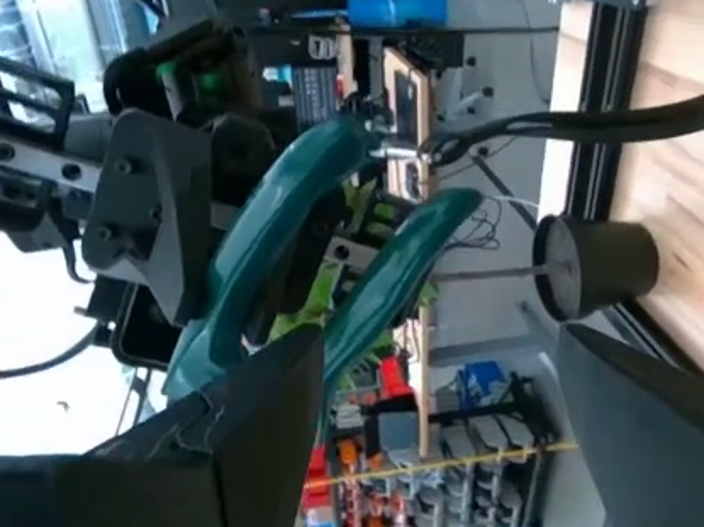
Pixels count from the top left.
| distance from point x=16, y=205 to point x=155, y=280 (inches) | 3.3 |
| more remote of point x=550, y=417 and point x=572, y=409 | point x=550, y=417 |
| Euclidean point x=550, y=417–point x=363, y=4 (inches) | 127.6 |
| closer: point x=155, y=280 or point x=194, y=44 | point x=155, y=280 |
